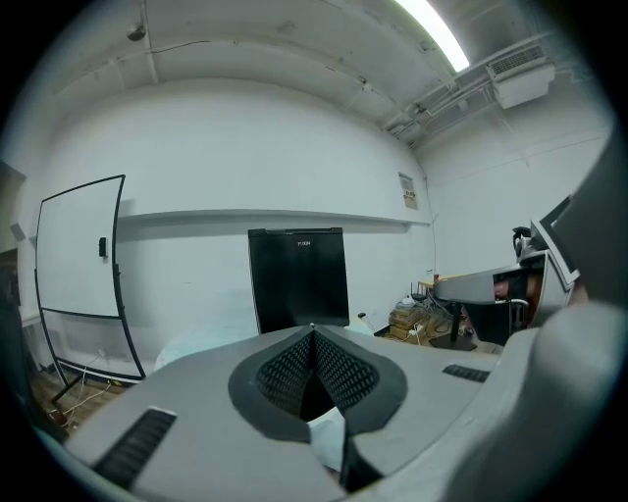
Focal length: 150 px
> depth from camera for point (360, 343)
7.2 cm.
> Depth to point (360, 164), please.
150.9 cm.
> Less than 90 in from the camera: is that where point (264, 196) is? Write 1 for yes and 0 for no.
1
